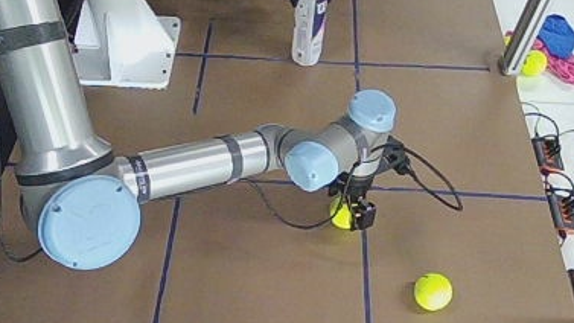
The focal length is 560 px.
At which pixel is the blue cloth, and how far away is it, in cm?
(559, 37), 164.8 cm
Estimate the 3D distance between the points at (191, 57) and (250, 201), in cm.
48.4
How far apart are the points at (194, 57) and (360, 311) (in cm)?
79.9
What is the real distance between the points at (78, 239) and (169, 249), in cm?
51.3
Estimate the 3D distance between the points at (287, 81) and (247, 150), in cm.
55.0
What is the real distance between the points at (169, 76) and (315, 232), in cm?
56.5
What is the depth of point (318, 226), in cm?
117.8
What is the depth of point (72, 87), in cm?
63.5
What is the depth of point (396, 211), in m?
1.200
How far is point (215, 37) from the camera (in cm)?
151.9
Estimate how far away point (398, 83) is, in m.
1.426
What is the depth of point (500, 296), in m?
1.085
